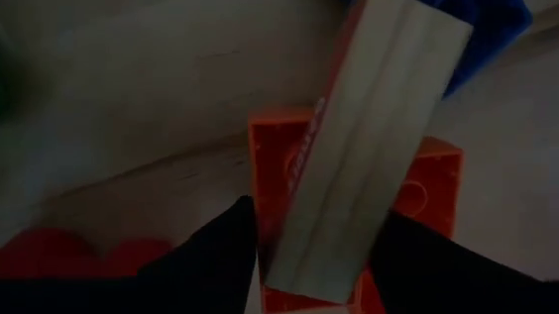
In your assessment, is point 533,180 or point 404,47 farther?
point 533,180

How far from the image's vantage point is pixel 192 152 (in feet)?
0.375

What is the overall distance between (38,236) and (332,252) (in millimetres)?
95

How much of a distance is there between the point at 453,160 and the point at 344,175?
0.041 metres

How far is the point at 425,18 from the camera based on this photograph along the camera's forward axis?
69 mm

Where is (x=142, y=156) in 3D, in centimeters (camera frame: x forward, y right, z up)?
(11.3, -4.8, 0.0)

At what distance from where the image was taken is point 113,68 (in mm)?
104

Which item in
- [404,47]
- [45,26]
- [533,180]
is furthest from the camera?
[533,180]

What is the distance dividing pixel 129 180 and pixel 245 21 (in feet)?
0.225

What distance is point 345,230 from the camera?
0.080m

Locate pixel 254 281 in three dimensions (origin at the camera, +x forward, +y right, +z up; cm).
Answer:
(13.4, -1.0, -5.2)

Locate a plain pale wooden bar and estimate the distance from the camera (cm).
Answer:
(369, 144), 7.5 cm

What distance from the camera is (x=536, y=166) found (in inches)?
5.06

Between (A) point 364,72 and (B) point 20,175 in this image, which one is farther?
(B) point 20,175

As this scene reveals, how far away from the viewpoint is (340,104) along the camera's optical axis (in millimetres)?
72

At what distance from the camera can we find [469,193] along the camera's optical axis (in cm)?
13.0

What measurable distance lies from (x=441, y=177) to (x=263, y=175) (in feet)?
0.177

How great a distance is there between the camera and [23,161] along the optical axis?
4.34 inches
